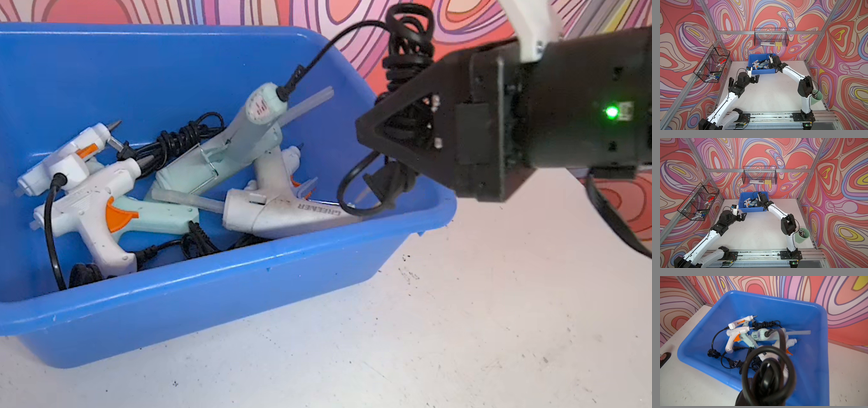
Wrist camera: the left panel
distance the spot at (93, 39) to the pale green glue gun at (254, 124):
17.7 centimeters
dist the white guns at (92, 207) to the spot at (100, 233):
3.1 centimeters
the white guns at (92, 207) compared to the spot at (202, 219), nearer:
the white guns at (92, 207)
the spot at (202, 219) / the spot at (357, 85) distance:
22.1 centimeters
